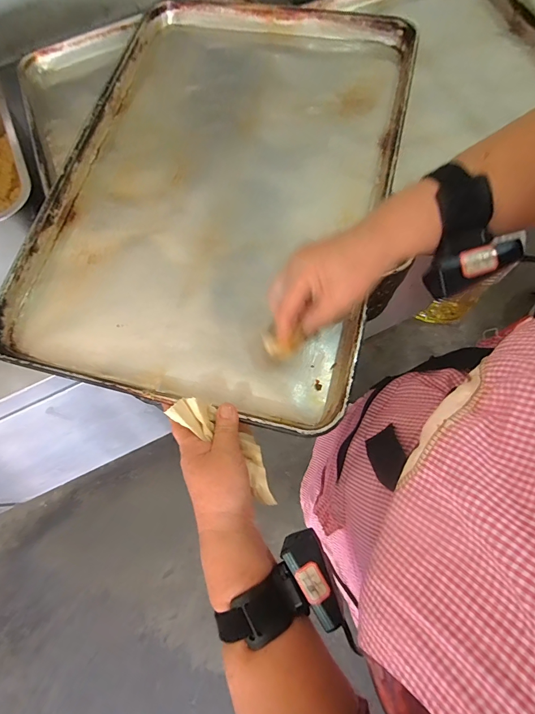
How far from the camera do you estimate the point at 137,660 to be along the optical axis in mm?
1079

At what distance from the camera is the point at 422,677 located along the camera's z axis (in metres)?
0.18

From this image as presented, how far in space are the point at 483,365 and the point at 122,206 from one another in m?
0.45

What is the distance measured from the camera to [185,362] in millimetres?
390

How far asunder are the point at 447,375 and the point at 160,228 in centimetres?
36.7

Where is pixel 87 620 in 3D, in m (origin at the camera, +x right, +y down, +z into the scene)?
(-0.598, 0.874, 1.128)

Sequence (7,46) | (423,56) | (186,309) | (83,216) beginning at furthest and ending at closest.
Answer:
(7,46) → (423,56) → (83,216) → (186,309)

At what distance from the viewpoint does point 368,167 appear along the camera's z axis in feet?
1.57

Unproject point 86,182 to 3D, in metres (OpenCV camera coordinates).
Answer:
(-0.245, -0.234, 0.484)

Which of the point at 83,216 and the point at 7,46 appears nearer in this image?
the point at 83,216

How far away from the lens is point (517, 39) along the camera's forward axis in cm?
74.9

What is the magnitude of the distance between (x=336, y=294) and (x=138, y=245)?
26.4 centimetres

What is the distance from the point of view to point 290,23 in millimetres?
557

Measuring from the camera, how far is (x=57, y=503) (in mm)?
1268

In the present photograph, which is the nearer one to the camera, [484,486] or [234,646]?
[484,486]

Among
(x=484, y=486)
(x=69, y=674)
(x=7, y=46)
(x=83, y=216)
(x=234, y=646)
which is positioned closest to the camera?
(x=484, y=486)

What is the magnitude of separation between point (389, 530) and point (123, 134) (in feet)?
1.92

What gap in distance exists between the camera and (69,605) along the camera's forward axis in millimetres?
1132

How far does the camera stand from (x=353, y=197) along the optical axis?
462mm

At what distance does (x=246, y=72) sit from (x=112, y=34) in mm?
259

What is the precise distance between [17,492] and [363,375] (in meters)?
1.18

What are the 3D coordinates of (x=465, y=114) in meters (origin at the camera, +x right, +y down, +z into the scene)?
(0.354, -0.436, 0.692)

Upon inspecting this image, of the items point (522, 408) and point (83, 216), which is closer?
point (522, 408)
